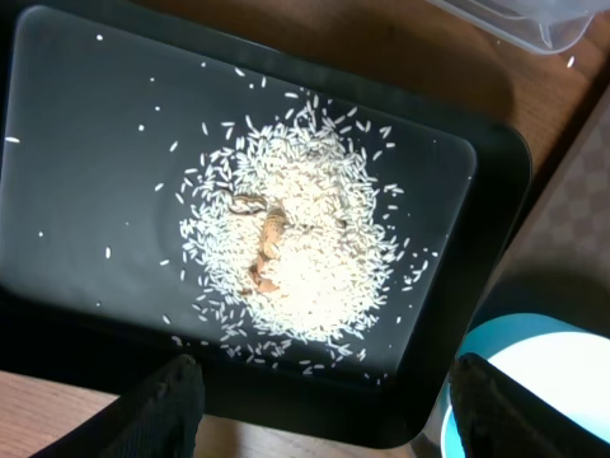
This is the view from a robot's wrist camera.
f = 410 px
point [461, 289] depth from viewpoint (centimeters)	22
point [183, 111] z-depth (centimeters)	22
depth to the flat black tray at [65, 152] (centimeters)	22
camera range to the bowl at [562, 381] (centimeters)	22
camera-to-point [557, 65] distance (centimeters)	21
